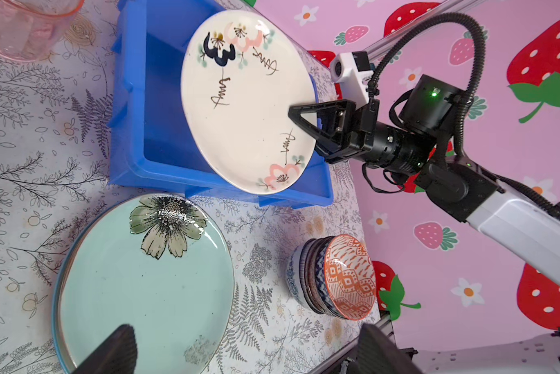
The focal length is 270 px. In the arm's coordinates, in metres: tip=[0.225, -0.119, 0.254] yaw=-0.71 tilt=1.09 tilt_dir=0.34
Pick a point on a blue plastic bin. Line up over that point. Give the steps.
Blue plastic bin: at (163, 6)
Where the gripper would land: (71, 323)
Gap right in the image ≈ 0.021 m
Gap up in the image ≈ 0.357 m
Image right, in the arm's axes = (cos(yaw), sin(yaw)) = (cos(-0.71), sin(-0.71)) = (0.758, -0.652)
Image up, in the arm's axes = (-sin(yaw), cos(yaw)) = (0.652, 0.758)
Move = gap right * image right + gap up * image up = 0.021 * (0.758, -0.652) + 0.357 * (0.652, 0.758) = (0.249, 0.257) m
Goal = tip + move = (0.225, -0.119) + (0.249, 0.257) = (0.474, 0.138) m
Length of the move = sqrt(0.249^2 + 0.257^2) = 0.358 m
Lined up before the move (within 0.02 m)? 0.358 >= 0.02, so no
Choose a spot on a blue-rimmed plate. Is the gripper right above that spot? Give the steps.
Blue-rimmed plate: at (147, 270)
Where the gripper would land: (71, 323)
Gap right in the image ≈ 0.068 m
Gap up in the image ≈ 0.048 m
Image right, in the arm's axes = (cos(yaw), sin(yaw)) = (cos(-0.71), sin(-0.71)) = (0.758, -0.652)
Image up, in the arm's axes = (-sin(yaw), cos(yaw)) = (0.652, 0.758)
Move = gap right * image right + gap up * image up = 0.068 * (0.758, -0.652) + 0.048 * (0.652, 0.758) = (0.083, -0.008) m
Goal = tip + move = (0.225, -0.119) + (0.083, -0.008) = (0.308, -0.127) m
Length of the move = sqrt(0.083^2 + (-0.008)^2) = 0.083 m
Lined up (within 0.02 m)? 0.083 >= 0.02, so no
